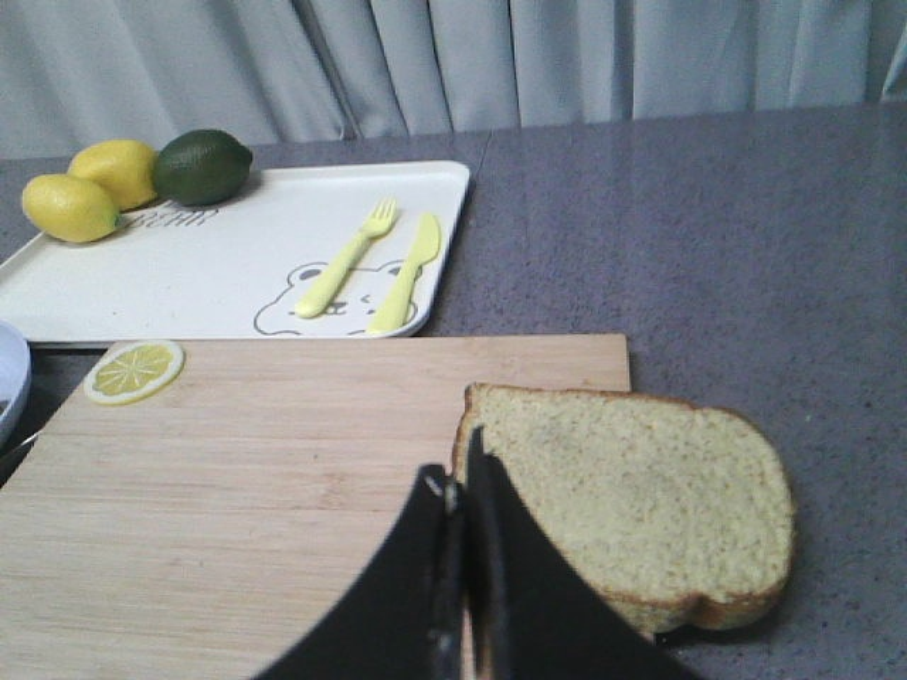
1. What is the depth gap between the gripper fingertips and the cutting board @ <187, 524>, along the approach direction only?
Around 0.179 m to go.
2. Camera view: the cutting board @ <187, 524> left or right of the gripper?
I'd say left.
